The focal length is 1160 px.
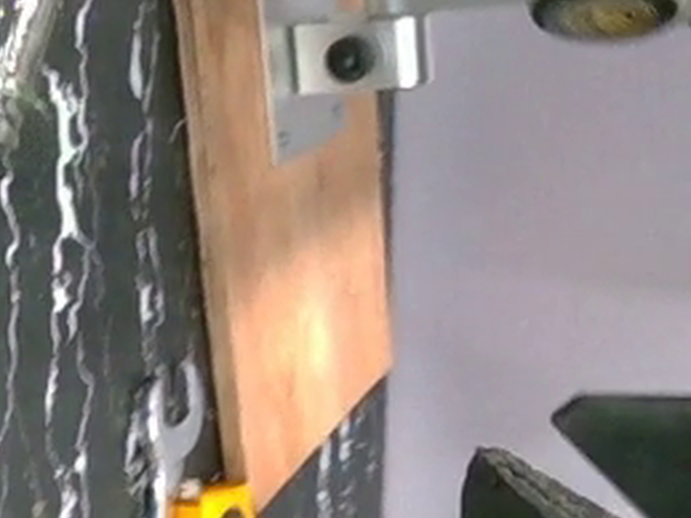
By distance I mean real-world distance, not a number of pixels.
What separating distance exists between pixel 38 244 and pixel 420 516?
1.597 ft

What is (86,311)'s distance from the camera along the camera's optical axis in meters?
0.456

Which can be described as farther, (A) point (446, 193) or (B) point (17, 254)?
(A) point (446, 193)

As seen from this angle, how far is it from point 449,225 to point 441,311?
60 mm

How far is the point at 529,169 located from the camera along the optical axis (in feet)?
2.640

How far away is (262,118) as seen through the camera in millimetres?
580

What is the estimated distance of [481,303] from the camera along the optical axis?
0.820 metres

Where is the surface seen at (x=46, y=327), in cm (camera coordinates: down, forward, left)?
(2.6, 43.2, 11.5)

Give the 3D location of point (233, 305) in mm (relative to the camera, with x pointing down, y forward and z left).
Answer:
(23, 559, 56)

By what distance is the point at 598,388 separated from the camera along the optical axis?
2.606ft

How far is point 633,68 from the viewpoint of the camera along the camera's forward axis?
0.774m

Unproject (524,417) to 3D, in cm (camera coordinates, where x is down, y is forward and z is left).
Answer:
(11.1, 81.4, -12.0)

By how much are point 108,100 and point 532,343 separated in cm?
42.5

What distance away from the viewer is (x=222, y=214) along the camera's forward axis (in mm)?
545

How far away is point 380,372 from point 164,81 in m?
0.316

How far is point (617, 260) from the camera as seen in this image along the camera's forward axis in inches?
31.06

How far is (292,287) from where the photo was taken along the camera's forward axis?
0.624 m

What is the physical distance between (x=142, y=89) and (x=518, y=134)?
371mm

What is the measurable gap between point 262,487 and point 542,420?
27.6 cm
